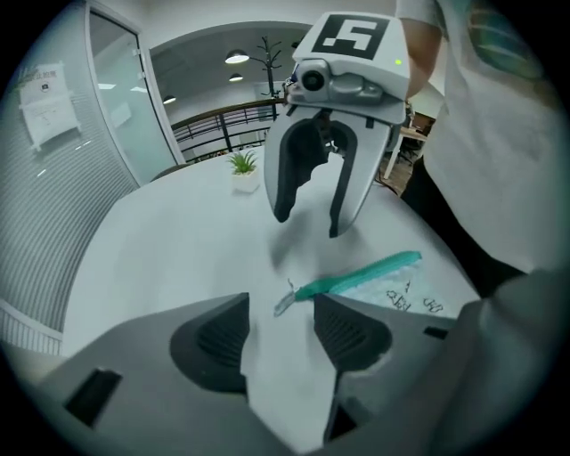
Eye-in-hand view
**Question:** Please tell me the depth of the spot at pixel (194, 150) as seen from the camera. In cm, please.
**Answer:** 212.3 cm

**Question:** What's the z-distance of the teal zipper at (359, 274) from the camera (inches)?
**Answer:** 5.2 in

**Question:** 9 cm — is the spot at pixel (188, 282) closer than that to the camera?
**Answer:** No

